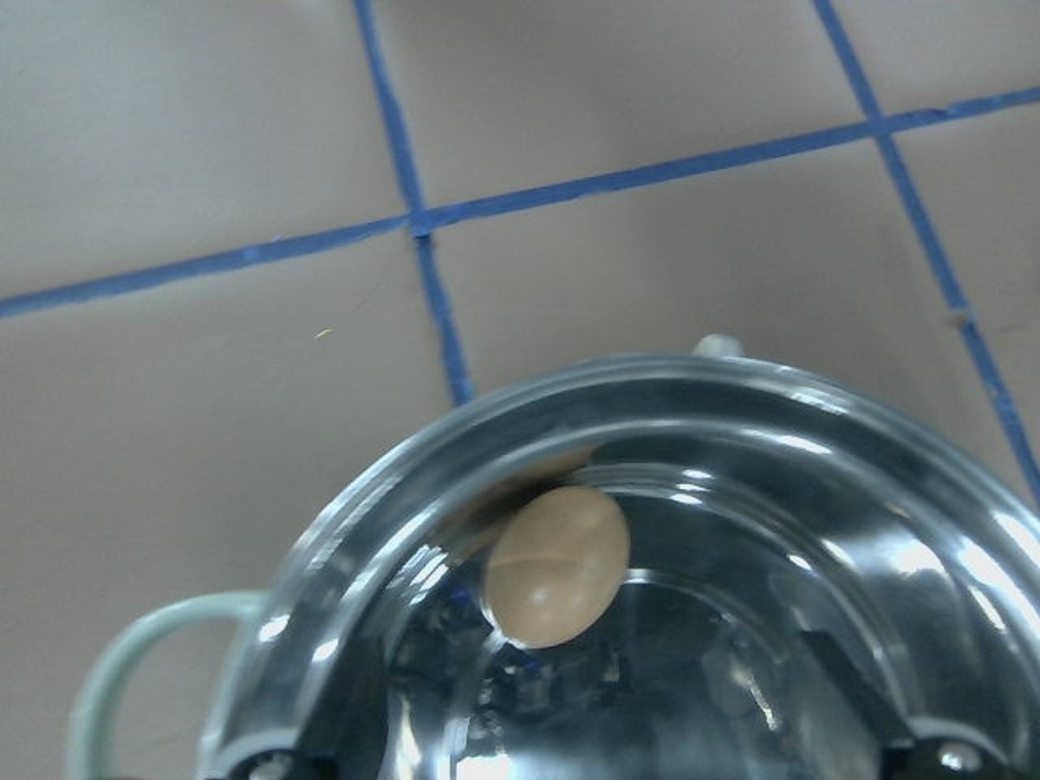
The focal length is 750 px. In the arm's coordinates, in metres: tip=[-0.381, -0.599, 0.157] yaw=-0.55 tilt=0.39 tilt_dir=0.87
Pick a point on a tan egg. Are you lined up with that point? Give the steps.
Tan egg: pixel (554, 576)
Going straight down, the gripper lands at: (545, 640)
Offset right in the picture ≈ 0.003 m
Offset up in the picture ≈ 0.022 m
Picture right, in the arm's axes = (cos(yaw), sin(yaw)) = (cos(-0.55), sin(-0.55)) = (0.853, -0.523)
Picture up, in the arm's axes = (-sin(yaw), cos(yaw)) = (0.523, 0.853)
Move = offset right × picture right + offset up × picture up = 0.003 × (0.853, -0.523) + 0.022 × (0.523, 0.853) = (0.014, 0.017) m
New position = tip + move = (-0.381, -0.599) + (0.014, 0.017) = (-0.367, -0.582) m
Length of the move = √(0.014² + 0.017²) = 0.022 m
Lined up (within 0.02 m)? 0.022 ≥ 0.02, so no
